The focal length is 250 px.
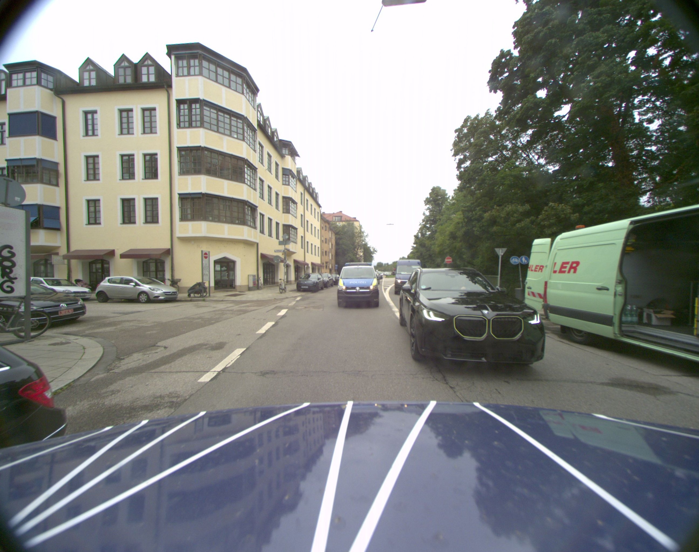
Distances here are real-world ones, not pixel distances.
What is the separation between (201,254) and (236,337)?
34.4 ft

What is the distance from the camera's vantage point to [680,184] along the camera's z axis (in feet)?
42.0

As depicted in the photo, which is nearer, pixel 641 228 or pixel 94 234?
pixel 641 228

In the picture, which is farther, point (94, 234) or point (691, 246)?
point (94, 234)

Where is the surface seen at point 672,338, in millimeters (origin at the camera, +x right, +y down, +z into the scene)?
(5512, 1018, 4208)

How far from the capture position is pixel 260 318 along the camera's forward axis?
30.0 ft

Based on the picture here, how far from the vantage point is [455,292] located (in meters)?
5.93

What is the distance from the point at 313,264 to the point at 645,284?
130ft

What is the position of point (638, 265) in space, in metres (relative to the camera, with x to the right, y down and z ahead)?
(5.43, -0.26, 4.64)

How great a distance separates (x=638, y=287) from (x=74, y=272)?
29131mm

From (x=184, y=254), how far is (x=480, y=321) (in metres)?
19.6

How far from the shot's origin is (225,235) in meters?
17.8

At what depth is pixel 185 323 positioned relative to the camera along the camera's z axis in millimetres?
8506

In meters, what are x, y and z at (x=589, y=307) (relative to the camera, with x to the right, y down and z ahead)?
(4.78, 0.58, 4.91)

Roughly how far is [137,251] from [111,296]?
19.1 feet

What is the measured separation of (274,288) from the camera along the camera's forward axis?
2370 centimetres

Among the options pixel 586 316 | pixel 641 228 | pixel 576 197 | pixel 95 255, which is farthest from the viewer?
pixel 95 255

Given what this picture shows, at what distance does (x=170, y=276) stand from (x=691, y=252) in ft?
76.1

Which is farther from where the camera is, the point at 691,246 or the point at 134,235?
the point at 134,235

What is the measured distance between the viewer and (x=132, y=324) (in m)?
8.31

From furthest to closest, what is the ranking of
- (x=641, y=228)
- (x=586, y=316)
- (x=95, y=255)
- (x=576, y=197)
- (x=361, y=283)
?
(x=95, y=255)
(x=576, y=197)
(x=361, y=283)
(x=586, y=316)
(x=641, y=228)

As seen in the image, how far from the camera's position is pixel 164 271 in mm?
17438

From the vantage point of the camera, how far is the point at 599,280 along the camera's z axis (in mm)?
4765
